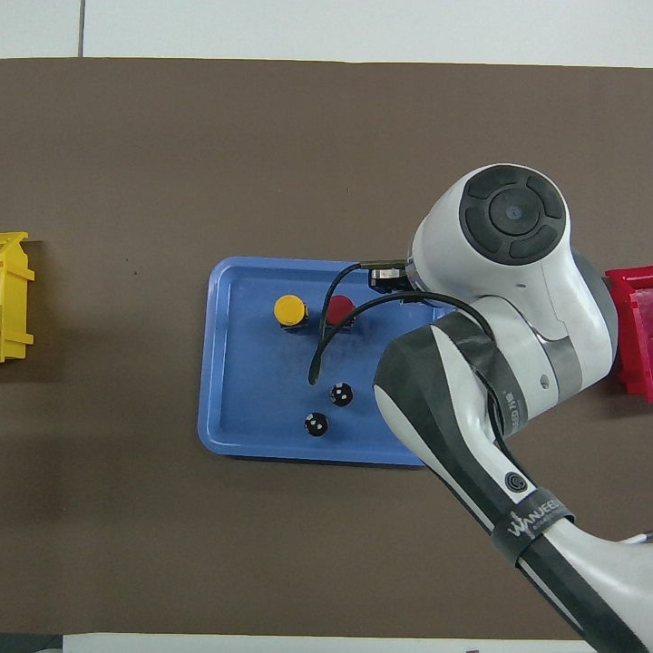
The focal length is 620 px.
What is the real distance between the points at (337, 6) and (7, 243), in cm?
57.4
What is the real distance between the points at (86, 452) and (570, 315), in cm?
67.2
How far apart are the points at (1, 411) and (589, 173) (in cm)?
88.0
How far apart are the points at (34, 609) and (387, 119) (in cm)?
81.7
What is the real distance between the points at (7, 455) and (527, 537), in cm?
73.2
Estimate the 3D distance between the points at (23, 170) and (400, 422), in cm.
72.0
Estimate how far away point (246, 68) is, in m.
0.889
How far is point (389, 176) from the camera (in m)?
0.883
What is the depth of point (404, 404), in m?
0.429
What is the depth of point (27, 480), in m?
0.830
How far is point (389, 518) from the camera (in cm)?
83.0
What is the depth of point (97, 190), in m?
0.880
